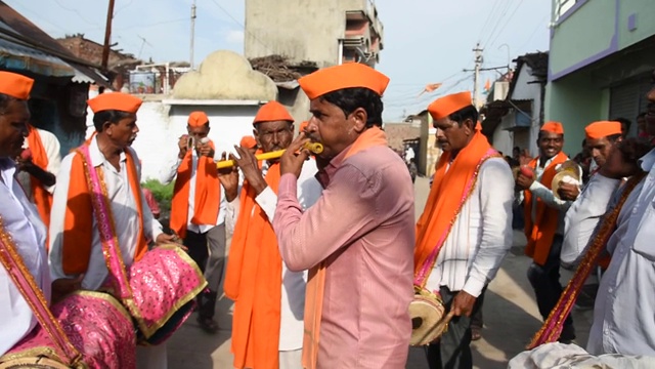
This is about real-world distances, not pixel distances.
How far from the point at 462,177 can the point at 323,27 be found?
24.7 m

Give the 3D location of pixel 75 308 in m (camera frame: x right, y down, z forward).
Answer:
(-1.15, 0.56, 2.32)

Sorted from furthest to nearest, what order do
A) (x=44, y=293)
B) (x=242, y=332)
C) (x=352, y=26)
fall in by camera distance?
(x=352, y=26), (x=242, y=332), (x=44, y=293)

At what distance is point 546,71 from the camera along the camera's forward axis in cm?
1318

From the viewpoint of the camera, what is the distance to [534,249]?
16.0ft

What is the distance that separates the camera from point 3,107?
6.97ft

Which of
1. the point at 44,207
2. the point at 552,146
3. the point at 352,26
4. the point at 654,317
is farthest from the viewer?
the point at 352,26

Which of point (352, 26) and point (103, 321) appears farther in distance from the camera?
point (352, 26)

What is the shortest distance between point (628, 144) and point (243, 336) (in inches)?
84.8

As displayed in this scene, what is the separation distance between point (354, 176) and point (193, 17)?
3077cm

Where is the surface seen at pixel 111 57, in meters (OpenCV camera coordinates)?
(-11.49, -6.71, 27.17)

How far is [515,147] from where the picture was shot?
17766 millimetres

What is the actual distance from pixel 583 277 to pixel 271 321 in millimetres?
1601

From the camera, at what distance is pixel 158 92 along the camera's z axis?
61.9ft

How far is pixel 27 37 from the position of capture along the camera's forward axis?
668 centimetres

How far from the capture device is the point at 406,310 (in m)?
1.94

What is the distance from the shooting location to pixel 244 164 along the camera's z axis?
246 cm

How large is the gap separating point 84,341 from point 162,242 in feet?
3.77

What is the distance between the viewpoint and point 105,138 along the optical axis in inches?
121

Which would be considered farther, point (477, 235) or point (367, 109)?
point (477, 235)

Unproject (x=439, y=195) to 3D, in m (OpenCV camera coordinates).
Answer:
(0.71, 0.07, 3.26)

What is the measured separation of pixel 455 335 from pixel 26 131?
2508 mm

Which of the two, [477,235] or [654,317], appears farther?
[477,235]
